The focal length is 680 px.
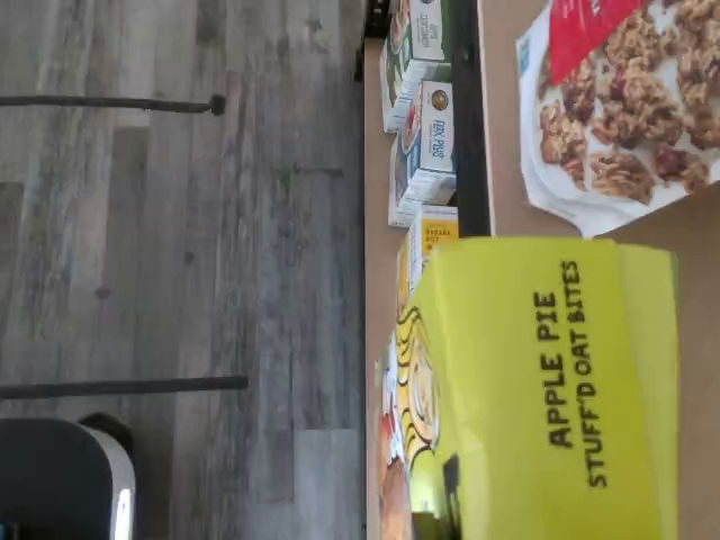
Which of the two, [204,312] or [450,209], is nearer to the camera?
[450,209]

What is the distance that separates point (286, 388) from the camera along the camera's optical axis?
102.4 cm

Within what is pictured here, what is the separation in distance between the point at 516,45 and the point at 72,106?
0.961 m

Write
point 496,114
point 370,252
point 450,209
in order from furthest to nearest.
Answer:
point 370,252 → point 450,209 → point 496,114

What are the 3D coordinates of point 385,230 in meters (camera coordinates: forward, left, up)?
(1.039, -0.024, 0.080)

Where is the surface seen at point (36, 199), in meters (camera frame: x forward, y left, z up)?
(1.069, 0.521, 0.129)

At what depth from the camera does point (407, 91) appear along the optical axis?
3.092ft

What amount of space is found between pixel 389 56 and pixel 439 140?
0.221m

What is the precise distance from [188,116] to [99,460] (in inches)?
26.07

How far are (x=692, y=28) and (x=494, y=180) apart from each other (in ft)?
0.415

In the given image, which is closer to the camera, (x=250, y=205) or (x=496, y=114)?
(x=496, y=114)

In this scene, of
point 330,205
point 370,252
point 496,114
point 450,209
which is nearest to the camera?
point 496,114

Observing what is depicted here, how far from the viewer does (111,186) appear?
1.089 metres

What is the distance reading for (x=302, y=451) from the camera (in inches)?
39.38

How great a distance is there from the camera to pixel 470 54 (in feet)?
1.266

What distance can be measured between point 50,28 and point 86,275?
451 millimetres

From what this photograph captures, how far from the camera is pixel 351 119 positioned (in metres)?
1.168

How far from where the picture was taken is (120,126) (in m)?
1.121

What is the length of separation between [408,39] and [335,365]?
0.481 metres

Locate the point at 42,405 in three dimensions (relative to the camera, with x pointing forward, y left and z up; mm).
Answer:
(981, 470, -177)

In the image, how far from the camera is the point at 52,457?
64.1cm

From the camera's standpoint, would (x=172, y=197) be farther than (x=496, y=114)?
Yes

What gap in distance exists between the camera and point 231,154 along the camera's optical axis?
3.691ft
